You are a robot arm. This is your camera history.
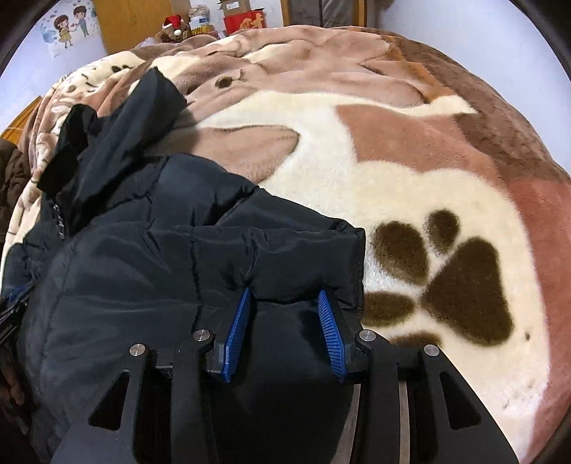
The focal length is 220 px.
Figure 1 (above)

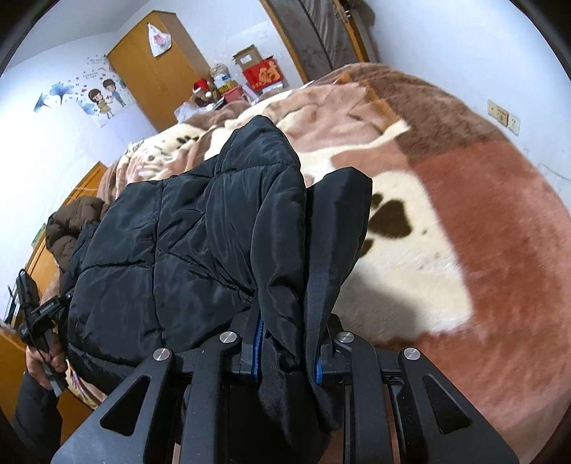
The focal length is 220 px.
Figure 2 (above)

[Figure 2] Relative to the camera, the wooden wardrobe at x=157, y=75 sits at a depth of 1.557 m.
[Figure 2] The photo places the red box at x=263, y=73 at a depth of 1.989 m.
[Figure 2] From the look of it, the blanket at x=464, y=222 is 0.216 m from the camera.
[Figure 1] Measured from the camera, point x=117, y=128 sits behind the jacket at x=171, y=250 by 0.022 m.
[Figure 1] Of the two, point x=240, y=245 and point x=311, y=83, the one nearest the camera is point x=240, y=245.
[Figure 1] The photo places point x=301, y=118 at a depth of 0.204 m.
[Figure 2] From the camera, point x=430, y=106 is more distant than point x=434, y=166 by 0.079 m.
